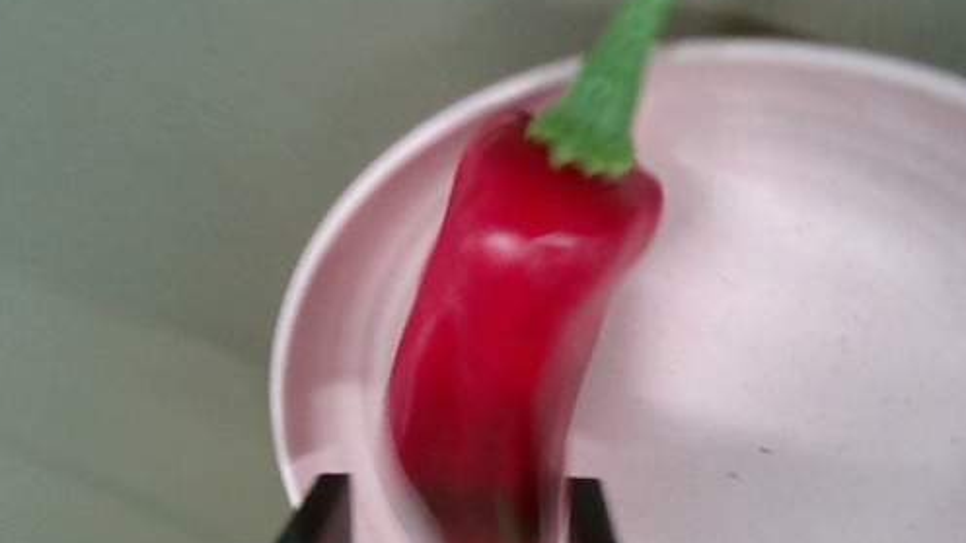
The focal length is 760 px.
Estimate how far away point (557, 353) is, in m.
0.130
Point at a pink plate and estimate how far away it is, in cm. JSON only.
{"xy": [852, 399], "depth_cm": 15.9}
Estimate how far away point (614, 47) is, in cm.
12.1
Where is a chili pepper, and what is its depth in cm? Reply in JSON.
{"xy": [552, 205], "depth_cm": 11.8}
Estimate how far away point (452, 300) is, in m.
0.125
